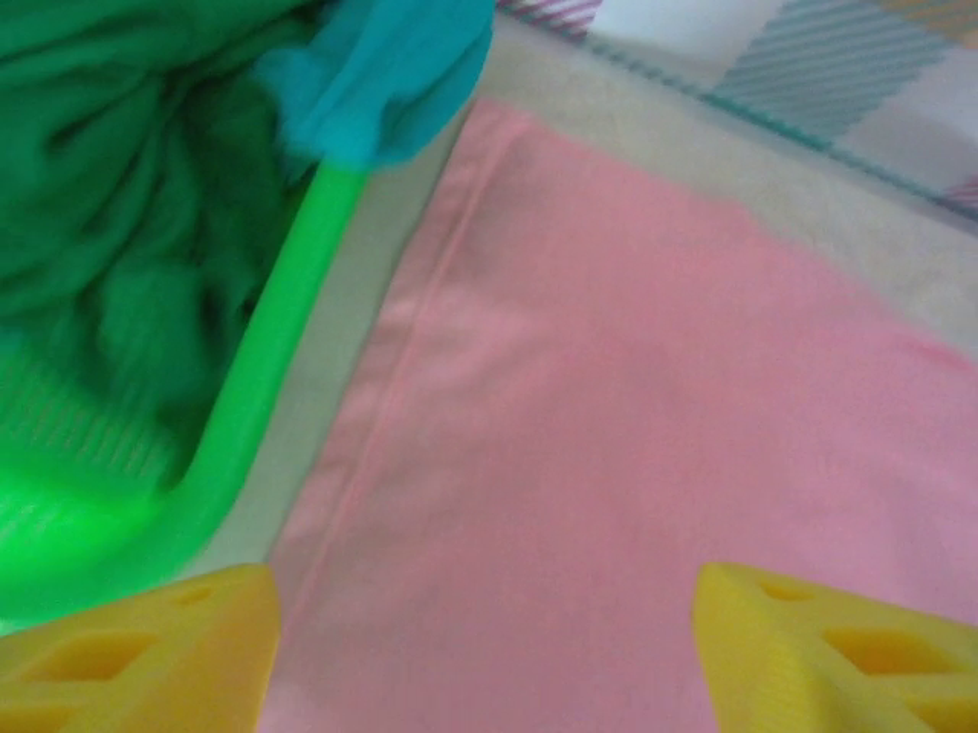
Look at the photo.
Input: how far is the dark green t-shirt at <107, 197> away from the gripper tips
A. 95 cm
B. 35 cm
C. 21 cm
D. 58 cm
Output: C.
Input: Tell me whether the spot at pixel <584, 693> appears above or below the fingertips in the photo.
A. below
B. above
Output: A.
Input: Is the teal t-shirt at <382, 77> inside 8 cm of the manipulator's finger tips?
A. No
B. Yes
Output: A.
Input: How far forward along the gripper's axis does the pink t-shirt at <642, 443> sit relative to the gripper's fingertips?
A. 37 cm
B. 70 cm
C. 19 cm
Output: C.
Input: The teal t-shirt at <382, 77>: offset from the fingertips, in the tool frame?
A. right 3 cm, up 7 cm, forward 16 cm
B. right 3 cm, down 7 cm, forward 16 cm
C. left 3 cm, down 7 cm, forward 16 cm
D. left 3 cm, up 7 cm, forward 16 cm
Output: D.
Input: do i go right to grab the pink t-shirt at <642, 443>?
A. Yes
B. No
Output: A.
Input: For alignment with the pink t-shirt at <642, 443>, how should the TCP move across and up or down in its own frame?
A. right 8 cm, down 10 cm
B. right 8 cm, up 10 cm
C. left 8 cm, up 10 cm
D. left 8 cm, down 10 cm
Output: A.
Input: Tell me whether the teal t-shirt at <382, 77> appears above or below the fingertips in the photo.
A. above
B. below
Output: A.
